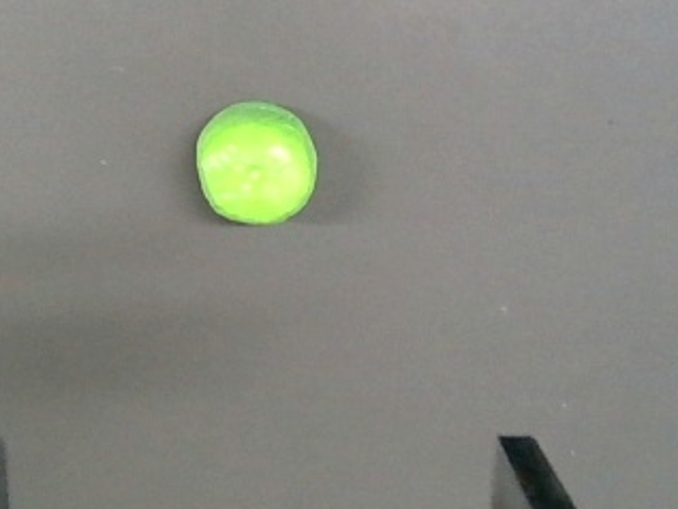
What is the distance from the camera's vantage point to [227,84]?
1.742 feet

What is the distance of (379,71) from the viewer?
0.536 meters

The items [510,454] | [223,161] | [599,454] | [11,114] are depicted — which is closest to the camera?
[510,454]

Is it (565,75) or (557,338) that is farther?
(557,338)

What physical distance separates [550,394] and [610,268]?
3.89 inches

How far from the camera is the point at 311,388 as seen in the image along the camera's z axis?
23.26 inches

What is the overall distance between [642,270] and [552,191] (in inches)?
3.39

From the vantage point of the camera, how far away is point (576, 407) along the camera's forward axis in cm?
60.9

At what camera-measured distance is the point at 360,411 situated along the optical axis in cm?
59.8

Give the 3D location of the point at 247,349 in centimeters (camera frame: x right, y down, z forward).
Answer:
(-6.4, 6.5, 58.0)

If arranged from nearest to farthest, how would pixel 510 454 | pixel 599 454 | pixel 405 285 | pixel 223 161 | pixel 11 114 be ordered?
pixel 510 454 < pixel 223 161 < pixel 11 114 < pixel 405 285 < pixel 599 454

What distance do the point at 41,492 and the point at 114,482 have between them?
0.174ft

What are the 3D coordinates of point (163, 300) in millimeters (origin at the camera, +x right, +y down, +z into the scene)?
(-120, 31, 566)

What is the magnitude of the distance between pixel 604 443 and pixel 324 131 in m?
0.303

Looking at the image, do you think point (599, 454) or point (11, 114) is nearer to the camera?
point (11, 114)

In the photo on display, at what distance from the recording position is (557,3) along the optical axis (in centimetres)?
53.3

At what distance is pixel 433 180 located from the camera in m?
0.558

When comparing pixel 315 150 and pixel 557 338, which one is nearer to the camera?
pixel 315 150

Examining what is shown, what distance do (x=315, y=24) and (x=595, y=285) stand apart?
0.262 metres

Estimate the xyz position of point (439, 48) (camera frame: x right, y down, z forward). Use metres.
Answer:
(0.065, -0.135, 0.535)

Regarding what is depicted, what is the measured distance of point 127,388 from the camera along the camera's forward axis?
0.581 metres

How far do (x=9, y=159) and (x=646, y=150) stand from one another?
0.426 m

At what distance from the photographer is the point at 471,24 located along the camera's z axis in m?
0.533
